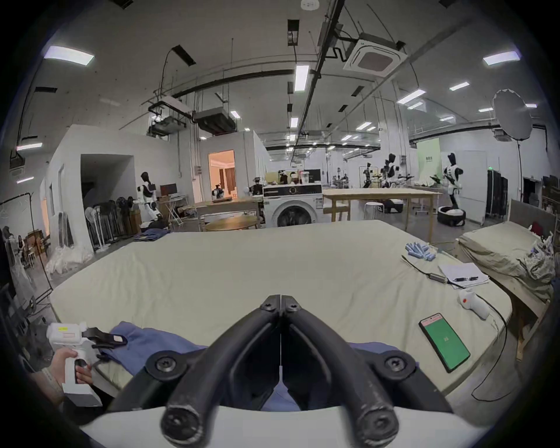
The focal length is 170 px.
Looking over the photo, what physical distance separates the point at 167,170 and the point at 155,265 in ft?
19.78

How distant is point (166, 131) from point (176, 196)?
2527 mm

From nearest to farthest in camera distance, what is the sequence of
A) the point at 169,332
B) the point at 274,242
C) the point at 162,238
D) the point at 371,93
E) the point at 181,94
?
the point at 169,332 < the point at 274,242 < the point at 162,238 < the point at 181,94 < the point at 371,93

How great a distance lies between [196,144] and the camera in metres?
5.63

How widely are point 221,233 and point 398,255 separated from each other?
1093 millimetres

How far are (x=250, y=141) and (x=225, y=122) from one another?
1375 millimetres

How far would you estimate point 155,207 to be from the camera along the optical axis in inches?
128.59

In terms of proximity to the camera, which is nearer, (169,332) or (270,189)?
(169,332)

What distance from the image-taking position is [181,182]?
5.55m

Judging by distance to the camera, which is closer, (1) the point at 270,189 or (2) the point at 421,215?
(1) the point at 270,189

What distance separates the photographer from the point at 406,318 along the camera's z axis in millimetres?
279

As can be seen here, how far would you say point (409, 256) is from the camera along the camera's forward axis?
57.1 cm

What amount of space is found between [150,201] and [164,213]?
1035mm

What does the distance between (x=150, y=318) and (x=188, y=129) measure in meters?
6.92

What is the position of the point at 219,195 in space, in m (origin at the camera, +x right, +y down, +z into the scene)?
(-1.416, -0.666, 3.699)

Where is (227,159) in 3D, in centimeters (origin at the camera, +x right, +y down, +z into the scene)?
(-222.0, -270.5, 639.6)

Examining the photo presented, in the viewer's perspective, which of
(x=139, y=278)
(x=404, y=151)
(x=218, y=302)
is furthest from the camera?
(x=404, y=151)

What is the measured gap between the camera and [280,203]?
1600 mm

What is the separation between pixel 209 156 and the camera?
614.4 centimetres

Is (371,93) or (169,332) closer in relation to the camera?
(169,332)

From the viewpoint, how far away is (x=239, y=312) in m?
0.38

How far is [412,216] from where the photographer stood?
3.25m

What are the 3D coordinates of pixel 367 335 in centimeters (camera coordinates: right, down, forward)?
(18.8, 23.9, 27.2)
